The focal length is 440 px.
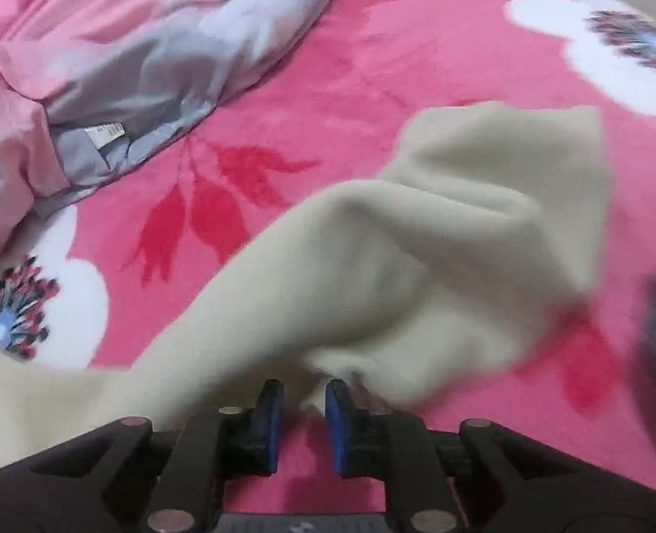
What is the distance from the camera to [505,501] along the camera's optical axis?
6.0 centimetres

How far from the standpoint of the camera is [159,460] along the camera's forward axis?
81mm

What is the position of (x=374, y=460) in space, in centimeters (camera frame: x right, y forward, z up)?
(1.1, 9.0, -4.2)

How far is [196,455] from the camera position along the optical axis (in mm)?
75

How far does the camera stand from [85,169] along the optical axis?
0.330 m

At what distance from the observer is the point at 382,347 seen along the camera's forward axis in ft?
0.498

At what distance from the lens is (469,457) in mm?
81

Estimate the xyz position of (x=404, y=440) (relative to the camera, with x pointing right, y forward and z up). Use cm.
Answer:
(1.6, 8.5, -3.5)

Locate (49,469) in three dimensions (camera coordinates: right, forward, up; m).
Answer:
(-0.051, 0.064, -0.036)

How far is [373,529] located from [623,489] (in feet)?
0.147

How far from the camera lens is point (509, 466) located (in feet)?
0.229

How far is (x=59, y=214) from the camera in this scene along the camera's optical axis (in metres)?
0.337

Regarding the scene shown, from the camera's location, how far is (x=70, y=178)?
32.9cm
